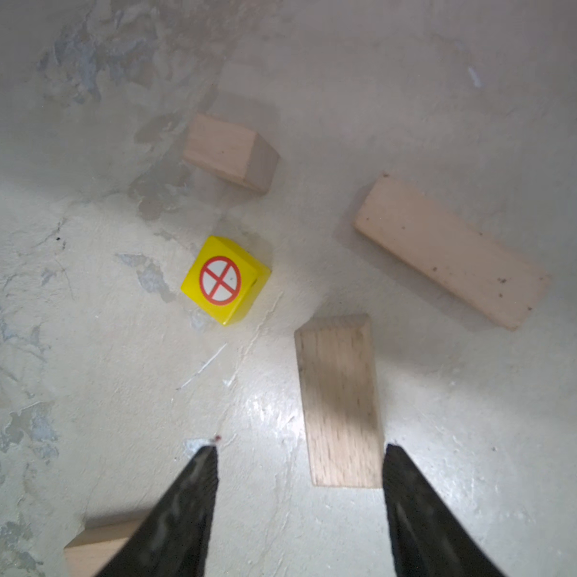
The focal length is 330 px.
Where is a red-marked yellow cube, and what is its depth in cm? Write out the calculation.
Position in the image: (224, 281)
Edges: (201, 307), (246, 251)
Span in the image = sqrt((246 - 201)^2 + (307 - 251)^2) = 72 px
Actual span ≈ 3.2 cm
Distance = focal length * actual span / span in the image = 330 * 3.2 / 72 = 14.7 cm
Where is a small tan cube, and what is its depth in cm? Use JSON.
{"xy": [224, 149], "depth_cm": 13.3}
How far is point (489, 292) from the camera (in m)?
0.13
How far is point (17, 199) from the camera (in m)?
0.20
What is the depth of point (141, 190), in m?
0.18
